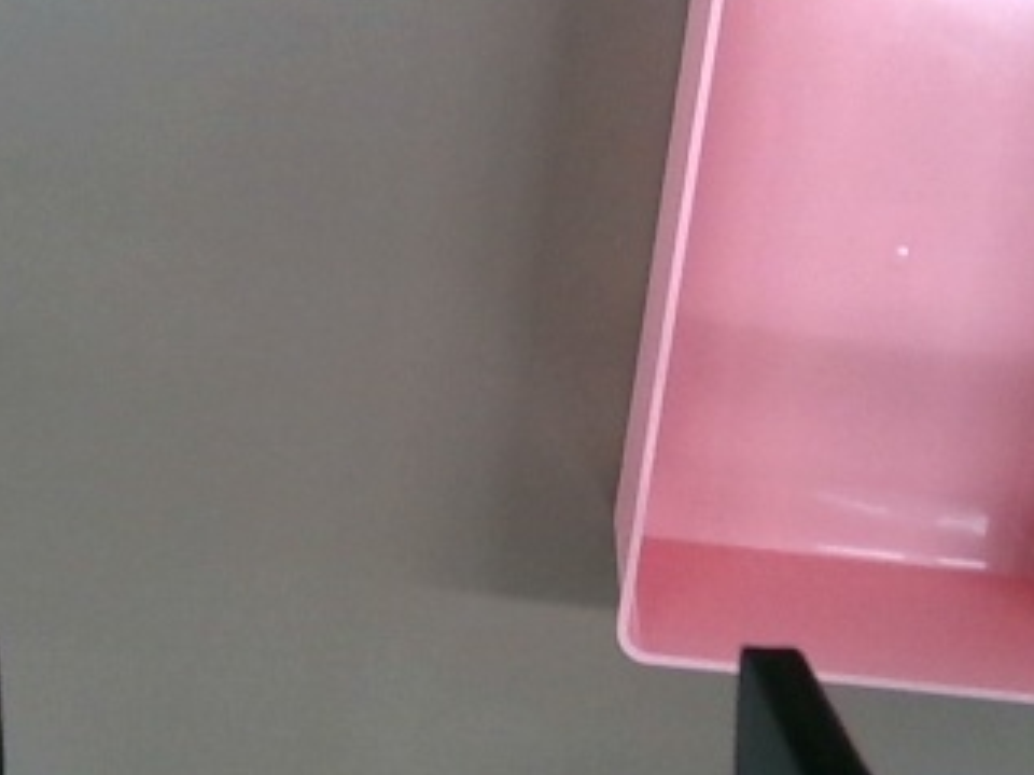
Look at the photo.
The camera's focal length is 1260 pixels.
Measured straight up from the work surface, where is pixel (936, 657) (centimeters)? 7.8cm
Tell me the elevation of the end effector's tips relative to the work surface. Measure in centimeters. 40.8cm
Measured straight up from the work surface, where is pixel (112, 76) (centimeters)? 0.0cm
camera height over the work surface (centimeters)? 55.8cm
